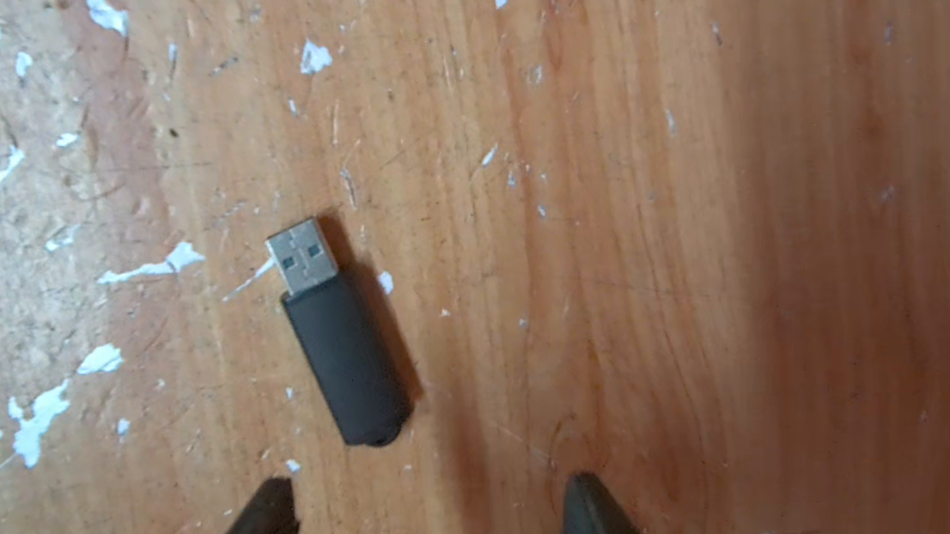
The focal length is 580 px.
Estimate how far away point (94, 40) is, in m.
0.12
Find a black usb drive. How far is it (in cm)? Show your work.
Pixel: (365, 395)
Edge pixels: (289, 228), (387, 443)
Apparent span = √((387 - 289)² + (443 - 228)²) = 236 px
Physical span ≈ 5.2 cm
Depth = focal length · physical span / apparent span = 580 · 5.2 / 236 = 12.8 cm
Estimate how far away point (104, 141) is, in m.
0.13
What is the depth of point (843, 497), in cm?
15.6
